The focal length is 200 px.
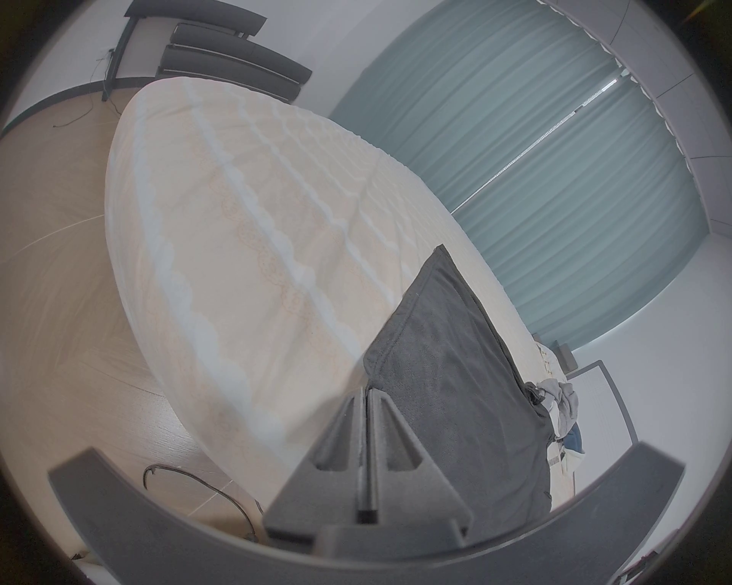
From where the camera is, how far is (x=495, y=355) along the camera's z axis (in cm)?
28.5

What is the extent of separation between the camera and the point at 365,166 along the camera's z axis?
0.412 meters

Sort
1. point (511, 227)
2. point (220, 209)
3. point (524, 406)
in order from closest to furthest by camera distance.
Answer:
point (220, 209) < point (524, 406) < point (511, 227)

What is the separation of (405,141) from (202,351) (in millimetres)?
1979

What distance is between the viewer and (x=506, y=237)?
1345 millimetres

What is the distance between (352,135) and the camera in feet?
1.742

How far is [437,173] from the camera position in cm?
143.7

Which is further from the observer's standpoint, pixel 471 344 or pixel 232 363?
pixel 471 344

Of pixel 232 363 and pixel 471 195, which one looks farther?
pixel 471 195

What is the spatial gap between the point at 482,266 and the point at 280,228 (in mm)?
981

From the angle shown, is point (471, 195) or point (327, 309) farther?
point (471, 195)

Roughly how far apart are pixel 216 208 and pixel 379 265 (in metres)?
0.159

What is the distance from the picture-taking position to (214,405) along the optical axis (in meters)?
0.072

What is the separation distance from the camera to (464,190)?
1381 millimetres

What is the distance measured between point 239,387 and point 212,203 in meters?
0.125

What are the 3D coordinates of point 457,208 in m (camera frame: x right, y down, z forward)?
(0.755, -0.698, 1.465)

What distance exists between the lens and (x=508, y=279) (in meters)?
1.452

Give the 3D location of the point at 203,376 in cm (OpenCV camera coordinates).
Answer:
(-7.9, 4.1, 7.5)

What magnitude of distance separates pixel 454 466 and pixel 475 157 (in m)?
1.822

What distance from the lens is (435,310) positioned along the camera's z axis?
8.67 inches

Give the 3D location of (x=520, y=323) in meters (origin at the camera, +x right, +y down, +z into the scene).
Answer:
(0.892, 0.175, 0.956)

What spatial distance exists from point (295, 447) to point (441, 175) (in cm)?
183.4

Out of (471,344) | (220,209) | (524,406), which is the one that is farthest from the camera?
(524,406)
